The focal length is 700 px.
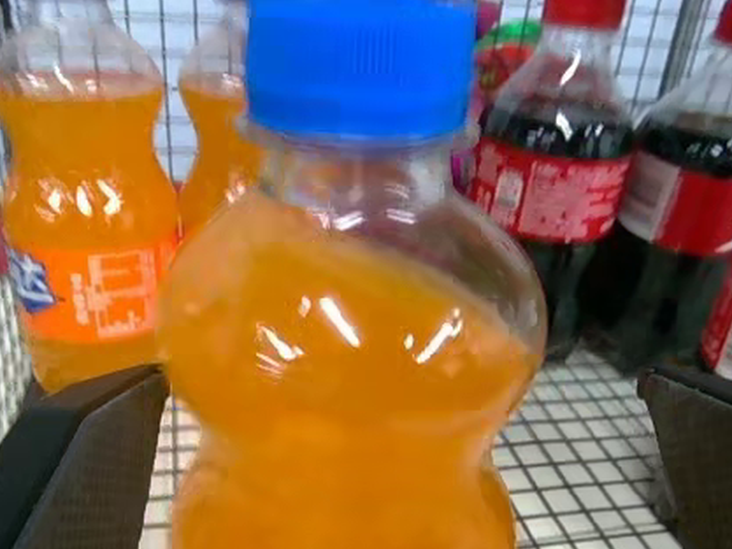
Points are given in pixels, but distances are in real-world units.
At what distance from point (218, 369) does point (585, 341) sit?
28.2 cm

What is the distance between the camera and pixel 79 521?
67mm

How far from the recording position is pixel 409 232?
90 millimetres

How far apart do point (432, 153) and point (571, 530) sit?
19.2 centimetres

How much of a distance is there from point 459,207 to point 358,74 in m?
0.028

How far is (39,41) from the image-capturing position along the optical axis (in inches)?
9.12

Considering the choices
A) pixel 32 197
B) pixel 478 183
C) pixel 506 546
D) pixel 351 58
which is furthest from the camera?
pixel 478 183

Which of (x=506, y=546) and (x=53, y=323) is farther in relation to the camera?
(x=53, y=323)

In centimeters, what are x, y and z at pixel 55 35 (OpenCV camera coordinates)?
(-10.3, -7.9, 23.3)

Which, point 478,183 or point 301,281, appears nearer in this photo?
point 301,281

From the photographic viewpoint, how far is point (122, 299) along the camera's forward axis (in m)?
0.247

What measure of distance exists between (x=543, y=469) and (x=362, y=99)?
0.218 metres

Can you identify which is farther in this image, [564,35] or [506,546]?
[564,35]

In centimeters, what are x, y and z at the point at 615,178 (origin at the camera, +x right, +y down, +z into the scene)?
(9.8, -3.8, 28.1)

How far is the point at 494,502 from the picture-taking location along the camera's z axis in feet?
0.388

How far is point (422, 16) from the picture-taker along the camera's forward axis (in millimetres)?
77

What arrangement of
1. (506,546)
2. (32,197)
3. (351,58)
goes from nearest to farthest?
(351,58) → (506,546) → (32,197)

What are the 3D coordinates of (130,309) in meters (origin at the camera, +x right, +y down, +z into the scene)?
(-0.085, 0.013, 0.249)

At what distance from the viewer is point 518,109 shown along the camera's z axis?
283mm

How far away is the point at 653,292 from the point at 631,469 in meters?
0.083

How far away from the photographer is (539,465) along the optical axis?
265 millimetres

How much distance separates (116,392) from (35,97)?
0.178 meters

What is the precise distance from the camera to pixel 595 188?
0.911 ft
